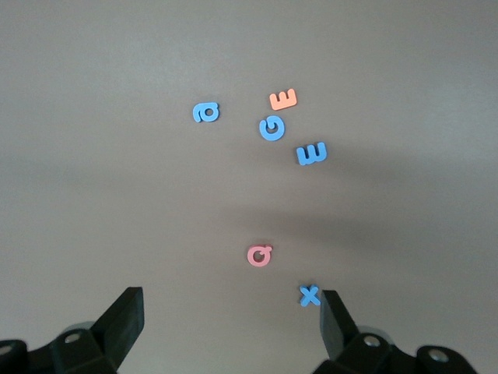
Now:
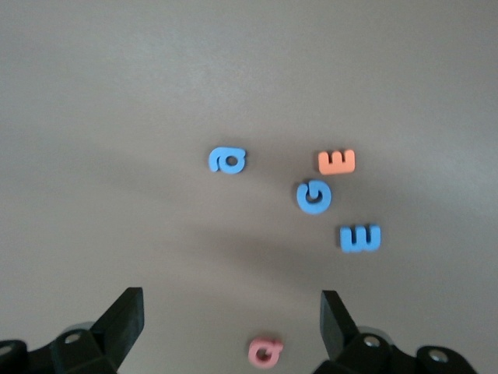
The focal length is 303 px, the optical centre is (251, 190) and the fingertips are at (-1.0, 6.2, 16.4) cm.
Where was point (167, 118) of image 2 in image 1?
[159, 89]
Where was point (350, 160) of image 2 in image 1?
[292, 96]
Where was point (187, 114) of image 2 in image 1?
[172, 84]
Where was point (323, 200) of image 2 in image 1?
[279, 129]
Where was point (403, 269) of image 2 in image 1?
[348, 171]
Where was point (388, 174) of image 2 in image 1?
[322, 102]
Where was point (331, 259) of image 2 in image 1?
[293, 173]
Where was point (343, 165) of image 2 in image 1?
[288, 101]
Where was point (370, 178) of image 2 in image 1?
[310, 107]
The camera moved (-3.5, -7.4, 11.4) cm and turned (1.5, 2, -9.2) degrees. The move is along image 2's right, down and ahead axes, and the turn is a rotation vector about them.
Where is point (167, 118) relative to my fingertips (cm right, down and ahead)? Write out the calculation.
Same point in image 1: (159, 89)
Lens distortion: small
Corrected for the turn = (159, 89) rotated by (-1.5, -2, 9.2) degrees = (165, 83)
Parallax in y = 83 - 118 = -35 px
Pixels from centre = 83 - 190 = -107 px
Depth = (focal length * move down - pixels from centre * move ahead) / parallax = (303 * (-7.4) - (-107) * 11.4) / (-35) = (-2242.2 - (-1219.8)) / (-35) = -1022.4 / (-35) = 29.2 cm
Right of the camera = (x - centre x) * depth / focal length = (167 - 251) * 29.2 / 303 = -8.1 cm
Down from the camera = (y - centre y) * depth / focal length = (118 - 190) * 29.2 / 303 = -6.9 cm
From the fingertips = (right, down, depth) - fingertips = (-8.1, -6.9, 29.2) - (-1.0, 6.2, 16.4) = (-7.1, -13.1, 12.8) cm
Would the fingertips close on that exact spot? no
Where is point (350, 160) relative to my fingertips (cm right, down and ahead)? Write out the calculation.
Same point in image 1: (292, 96)
Lens distortion: small
Corrected for the turn = (292, 96) rotated by (-1.5, -2, 9.2) degrees = (295, 112)
Parallax in x = 295 - 350 = -55 px
Pixels from centre = 295 - 251 = 44 px
Depth = (focal length * move right - pixels from centre * move ahead) / parallax = (303 * (-3.5) - 44 * 11.4) / (-55) = (-1060.5 - 501.6) / (-55) = -1562.1 / (-55) = 28.4 cm
Right of the camera = (x - centre x) * depth / focal length = (350 - 251) * 28.4 / 303 = 9.3 cm
Down from the camera = (y - centre y) * depth / focal length = (160 - 190) * 28.4 / 303 = -2.8 cm
From the fingertips = (right, down, depth) - fingertips = (9.3, -2.8, 28.4) - (-1.0, 6.2, 16.4) = (10.3, -9.0, 12.0) cm
Would the fingertips close on that exact spot? no
